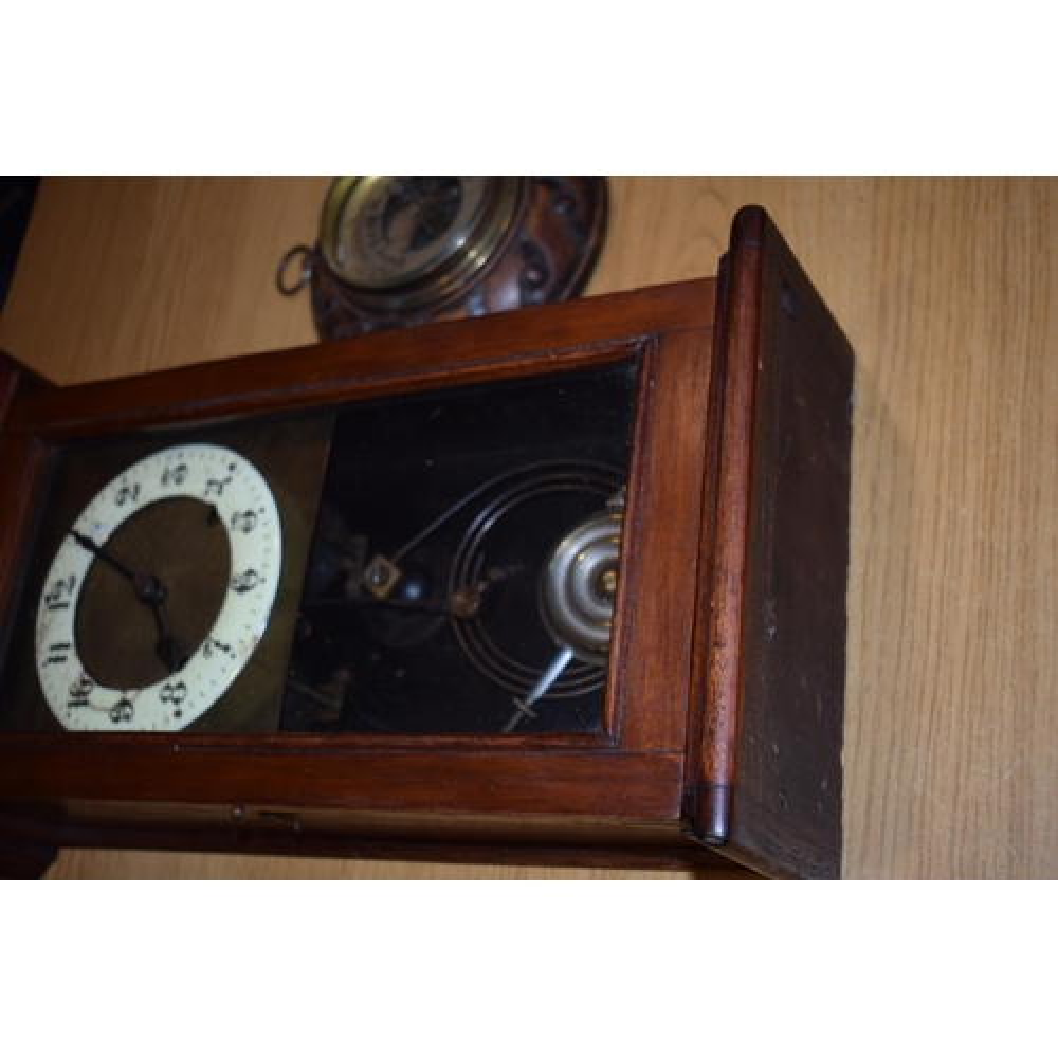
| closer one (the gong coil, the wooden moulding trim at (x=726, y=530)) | The wooden moulding trim. |
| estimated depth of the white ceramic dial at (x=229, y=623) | 1.038 m. |
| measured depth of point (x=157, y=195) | 1.460 m. |
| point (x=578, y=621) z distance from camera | 1.026 m. |
